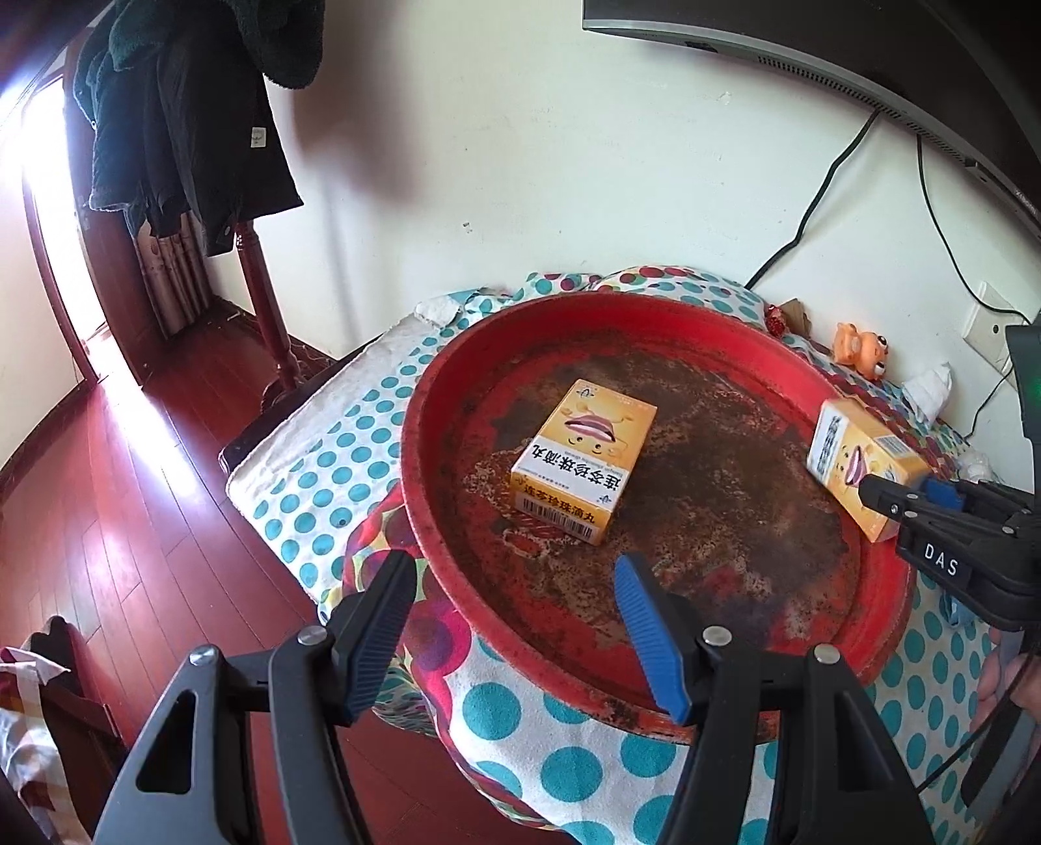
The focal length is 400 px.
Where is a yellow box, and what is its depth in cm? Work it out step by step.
Pixel: (569, 476)
Edges: (535, 436), (628, 477)
Apparent size = √((628 − 535)² + (477 − 436)²) = 102 px
True size ≈ 5.1 cm
Depth = focal length × true size ÷ apparent size = 400 × 5.1 ÷ 102 = 20.0 cm
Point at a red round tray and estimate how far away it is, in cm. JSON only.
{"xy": [721, 503], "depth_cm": 21.2}
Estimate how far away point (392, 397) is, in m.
0.499
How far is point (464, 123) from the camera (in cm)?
46.4
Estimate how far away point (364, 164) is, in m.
0.616
